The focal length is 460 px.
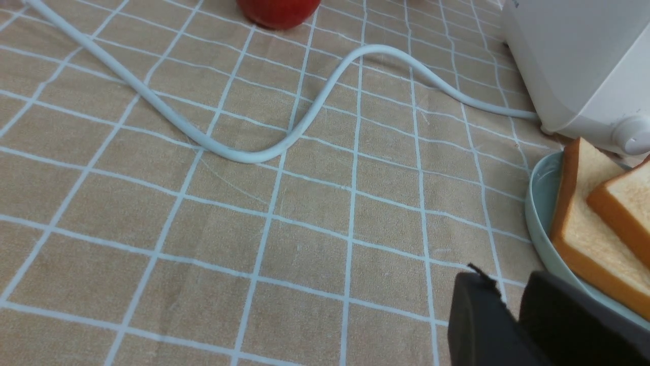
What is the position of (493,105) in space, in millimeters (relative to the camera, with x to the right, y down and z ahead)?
(147, -74, 408)

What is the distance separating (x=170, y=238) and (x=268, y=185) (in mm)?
65

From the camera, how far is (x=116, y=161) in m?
0.233

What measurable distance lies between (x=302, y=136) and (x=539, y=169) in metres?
0.176

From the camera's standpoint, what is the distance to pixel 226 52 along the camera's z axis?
0.333m

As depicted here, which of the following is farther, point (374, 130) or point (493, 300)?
point (374, 130)

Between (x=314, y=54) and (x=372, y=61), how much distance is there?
0.058 meters

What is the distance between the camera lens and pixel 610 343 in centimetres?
8.6

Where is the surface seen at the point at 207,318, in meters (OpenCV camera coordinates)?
(-0.051, 0.056, 0.196)

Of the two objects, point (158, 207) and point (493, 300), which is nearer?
point (493, 300)

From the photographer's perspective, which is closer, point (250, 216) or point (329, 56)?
point (250, 216)

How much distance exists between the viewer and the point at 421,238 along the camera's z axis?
279 millimetres

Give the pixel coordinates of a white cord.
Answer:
(242, 155)

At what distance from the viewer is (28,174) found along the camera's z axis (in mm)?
210

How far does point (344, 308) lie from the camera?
0.225 metres

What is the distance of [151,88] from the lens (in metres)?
0.278

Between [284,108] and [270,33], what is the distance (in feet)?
0.305

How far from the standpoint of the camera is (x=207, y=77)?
30.5 centimetres
